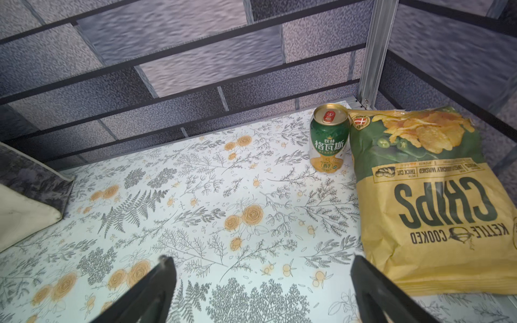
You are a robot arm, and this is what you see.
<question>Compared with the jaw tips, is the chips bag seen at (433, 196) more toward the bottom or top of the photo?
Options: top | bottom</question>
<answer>top</answer>
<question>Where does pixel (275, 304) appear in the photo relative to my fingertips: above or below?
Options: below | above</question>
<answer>below</answer>
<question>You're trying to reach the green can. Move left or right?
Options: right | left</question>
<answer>right</answer>
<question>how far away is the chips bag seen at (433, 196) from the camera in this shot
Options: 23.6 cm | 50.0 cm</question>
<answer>23.6 cm</answer>
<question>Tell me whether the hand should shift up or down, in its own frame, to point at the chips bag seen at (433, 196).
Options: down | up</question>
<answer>down</answer>
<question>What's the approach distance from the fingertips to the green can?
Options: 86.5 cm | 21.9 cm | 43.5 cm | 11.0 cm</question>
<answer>21.9 cm</answer>
